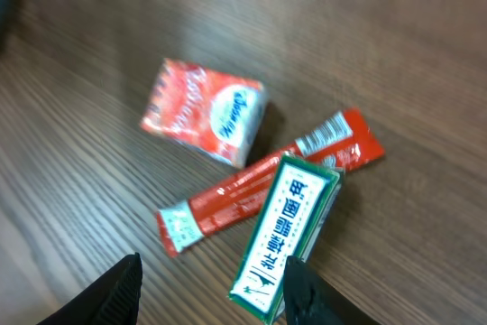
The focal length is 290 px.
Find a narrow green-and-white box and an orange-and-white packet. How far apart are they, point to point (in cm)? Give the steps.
Narrow green-and-white box: pixel (306, 186), depth ≈ 15.4 cm
Orange-and-white packet: pixel (342, 145), depth ≈ 17.7 cm
Offset in the image plane ≈ 3.7 cm
Depth offset = 17.7 - 15.4 = 2.3 cm
Total distance = sqrt(offset in the image plane^2 + depth offset^2) = sqrt(3.7^2 + 2.3^2) = 4.4 cm
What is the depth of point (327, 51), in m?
0.192
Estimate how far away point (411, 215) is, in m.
0.167
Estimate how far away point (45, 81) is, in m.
0.277
